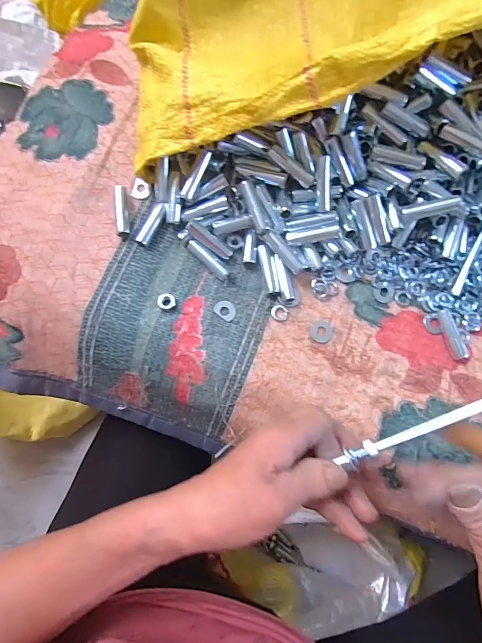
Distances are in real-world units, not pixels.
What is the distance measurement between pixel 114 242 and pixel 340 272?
195 mm

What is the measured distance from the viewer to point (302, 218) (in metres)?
0.318

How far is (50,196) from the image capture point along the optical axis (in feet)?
1.045

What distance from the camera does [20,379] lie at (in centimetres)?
33.2

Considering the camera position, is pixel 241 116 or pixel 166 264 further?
pixel 166 264

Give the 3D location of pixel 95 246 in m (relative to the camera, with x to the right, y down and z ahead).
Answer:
(-0.121, -0.062, 0.314)

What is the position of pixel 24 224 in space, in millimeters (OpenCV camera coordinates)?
(-178, -80, 311)

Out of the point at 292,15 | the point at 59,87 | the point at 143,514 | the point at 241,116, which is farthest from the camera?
the point at 59,87

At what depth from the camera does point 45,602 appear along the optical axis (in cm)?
23.5

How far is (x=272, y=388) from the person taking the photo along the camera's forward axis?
30.2cm

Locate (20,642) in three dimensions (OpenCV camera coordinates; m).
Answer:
(-0.138, 0.201, 0.238)

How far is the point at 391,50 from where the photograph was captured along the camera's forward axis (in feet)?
0.774

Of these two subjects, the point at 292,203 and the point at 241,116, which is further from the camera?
the point at 292,203

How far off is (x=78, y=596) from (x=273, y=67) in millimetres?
380

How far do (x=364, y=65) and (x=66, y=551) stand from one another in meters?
0.360

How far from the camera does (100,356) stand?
31.6cm

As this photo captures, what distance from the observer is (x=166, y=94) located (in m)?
0.286

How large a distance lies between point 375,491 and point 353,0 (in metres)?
0.381

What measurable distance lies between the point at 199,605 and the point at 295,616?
0.297m

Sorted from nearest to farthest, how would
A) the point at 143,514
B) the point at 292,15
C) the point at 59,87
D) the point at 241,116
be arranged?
the point at 143,514 → the point at 241,116 → the point at 292,15 → the point at 59,87

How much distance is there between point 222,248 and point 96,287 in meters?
0.108

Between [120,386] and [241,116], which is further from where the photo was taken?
[120,386]

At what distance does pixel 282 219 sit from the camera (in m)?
0.314
